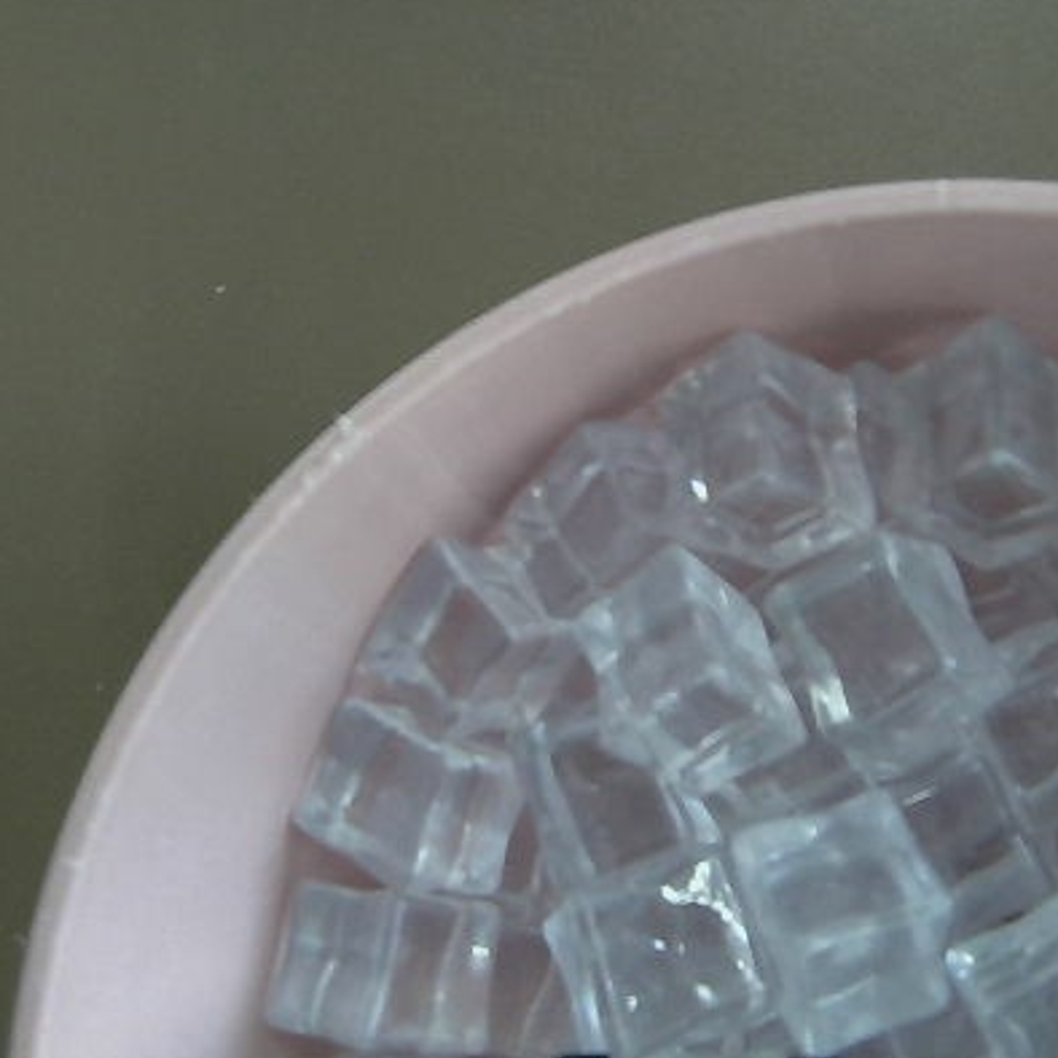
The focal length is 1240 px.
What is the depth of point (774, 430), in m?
0.165
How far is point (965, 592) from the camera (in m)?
0.166
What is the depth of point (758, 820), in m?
0.167
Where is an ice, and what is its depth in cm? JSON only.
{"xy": [844, 895], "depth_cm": 16.4}
